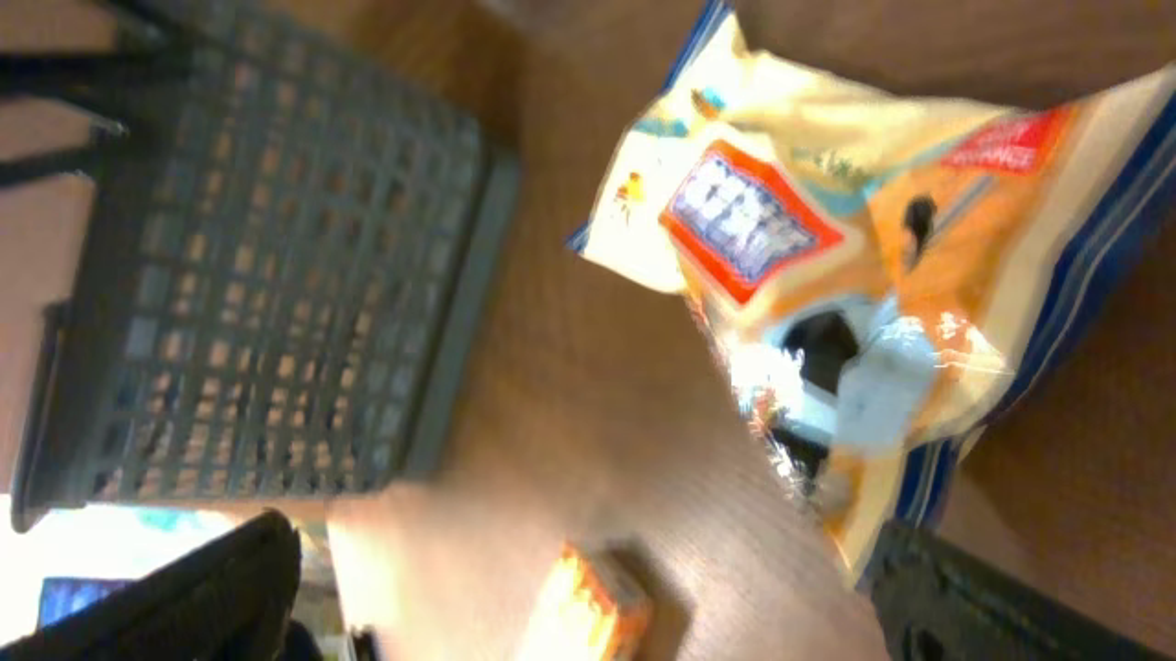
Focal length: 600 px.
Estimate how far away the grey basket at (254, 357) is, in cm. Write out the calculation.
Actual span ≈ 34.9 cm
Edges: (216, 497), (341, 49)
Apparent span = √((341 − 216)² + (497 − 49)²) = 465 px
Distance = focal length × actual span / apparent span = 600 × 34.9 / 465 = 45.0 cm
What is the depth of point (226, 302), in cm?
42.3
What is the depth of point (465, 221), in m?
0.509
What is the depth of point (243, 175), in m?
0.409
